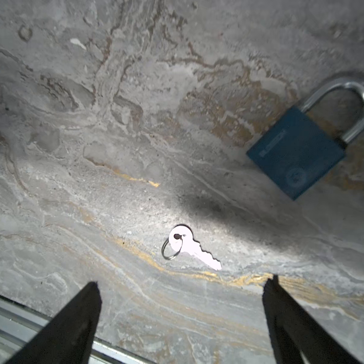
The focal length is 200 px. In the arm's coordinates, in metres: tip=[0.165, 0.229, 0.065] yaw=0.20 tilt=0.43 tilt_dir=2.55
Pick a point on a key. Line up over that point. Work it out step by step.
Key: pixel (192, 247)
Where the gripper would land: (203, 238)
Offset right in the picture ≈ -0.008 m
Offset up in the picture ≈ -0.009 m
Picture right, in the arm's axes = (cos(yaw), sin(yaw)) = (cos(0.20), sin(0.20)) = (0.980, 0.199)
Picture up, in the arm's axes = (-sin(yaw), cos(yaw)) = (-0.199, 0.980)
Move = offset right × picture right + offset up × picture up = -0.008 × (0.980, 0.199) + (-0.009) × (-0.199, 0.980) = (-0.006, -0.010) m
New position = tip + move = (0.165, 0.229) + (-0.006, -0.010) = (0.159, 0.219) m
Length of the move = √((-0.006)² + (-0.010)²) = 0.012 m
Lined up before the move (within 0.02 m)? 0.012 < 0.02, so yes
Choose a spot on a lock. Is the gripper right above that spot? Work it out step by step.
Lock: pixel (298, 154)
Where the gripper would land: (203, 238)
Offset right in the picture ≈ 0.054 m
Offset up in the picture ≈ 0.058 m
Picture right, in the arm's axes = (cos(yaw), sin(yaw)) = (cos(0.20), sin(0.20)) = (0.980, 0.199)
Picture up, in the arm's axes = (-sin(yaw), cos(yaw)) = (-0.199, 0.980)
Move = offset right × picture right + offset up × picture up = 0.054 × (0.980, 0.199) + 0.058 × (-0.199, 0.980) = (0.041, 0.068) m
New position = tip + move = (0.165, 0.229) + (0.041, 0.068) = (0.206, 0.297) m
Length of the move = √(0.041² + 0.068²) = 0.079 m
Lined up (within 0.02 m)? 0.079 ≥ 0.02, so no
